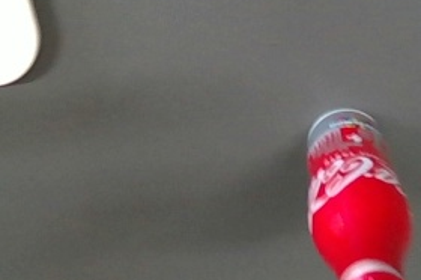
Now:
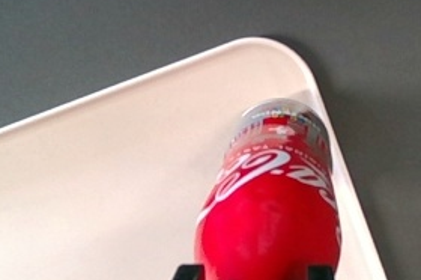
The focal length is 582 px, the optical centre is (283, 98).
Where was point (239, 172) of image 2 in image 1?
moved
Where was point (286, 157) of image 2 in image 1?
moved
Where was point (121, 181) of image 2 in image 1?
out of view
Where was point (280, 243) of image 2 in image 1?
moved
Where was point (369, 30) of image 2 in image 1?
out of view
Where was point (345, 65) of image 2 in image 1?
out of view
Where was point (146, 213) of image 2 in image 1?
out of view
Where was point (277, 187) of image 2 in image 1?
moved
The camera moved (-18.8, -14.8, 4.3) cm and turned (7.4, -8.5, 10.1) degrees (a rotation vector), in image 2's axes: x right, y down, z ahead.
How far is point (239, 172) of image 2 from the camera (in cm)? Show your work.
Same point in image 1: it moved, so can't triangulate
Estimated depth ~ 19.5 cm
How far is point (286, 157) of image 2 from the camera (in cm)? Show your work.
Same point in image 1: it moved, so can't triangulate
Estimated depth ~ 20.2 cm
